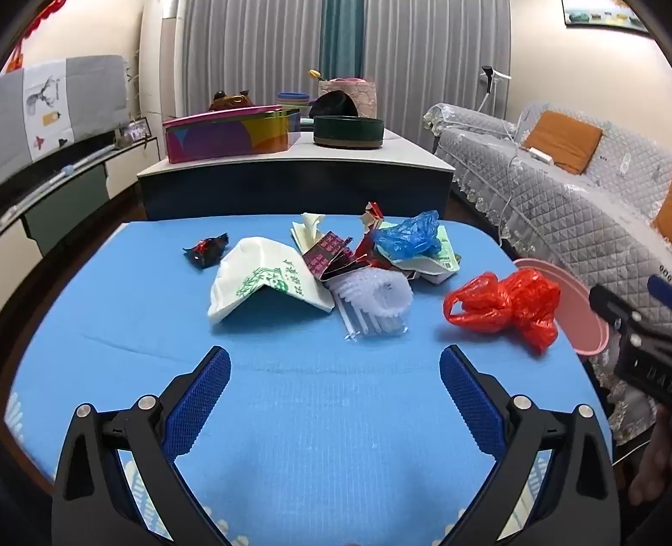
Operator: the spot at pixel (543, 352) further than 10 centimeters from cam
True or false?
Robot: true
